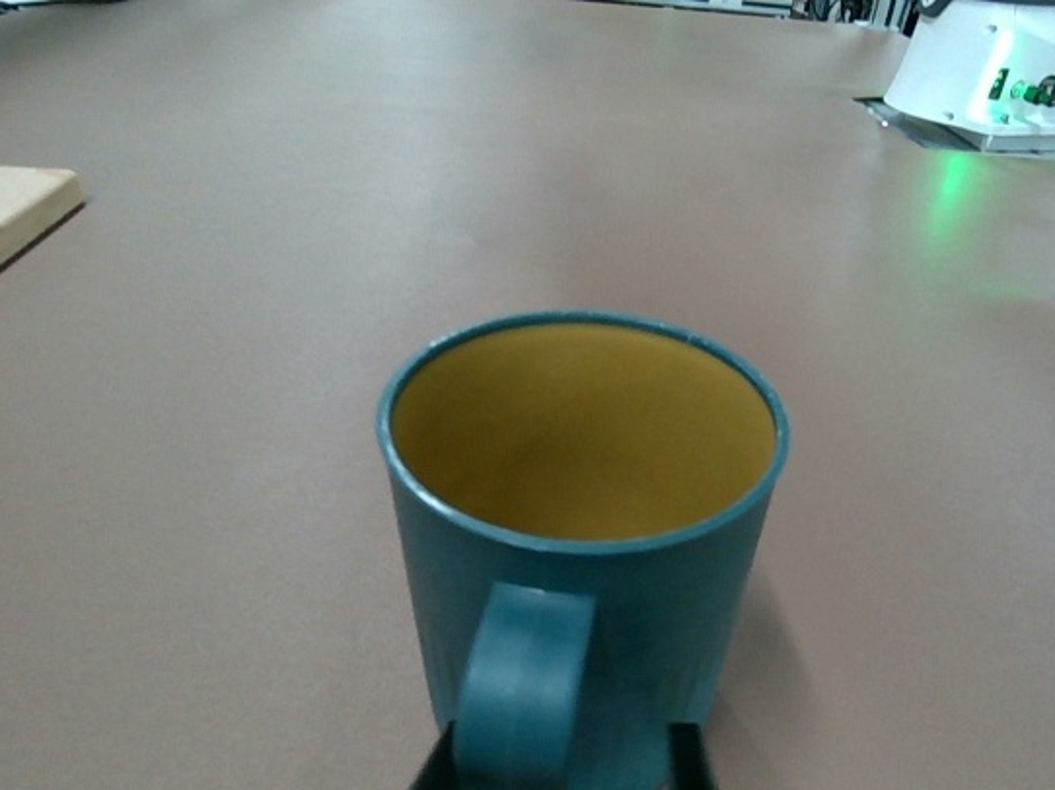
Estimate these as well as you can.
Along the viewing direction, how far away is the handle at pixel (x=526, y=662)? 112 mm
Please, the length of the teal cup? 115 mm
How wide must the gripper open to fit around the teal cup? 67 mm
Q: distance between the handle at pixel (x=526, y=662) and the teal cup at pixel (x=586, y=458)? 94 mm
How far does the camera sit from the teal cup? 201 mm
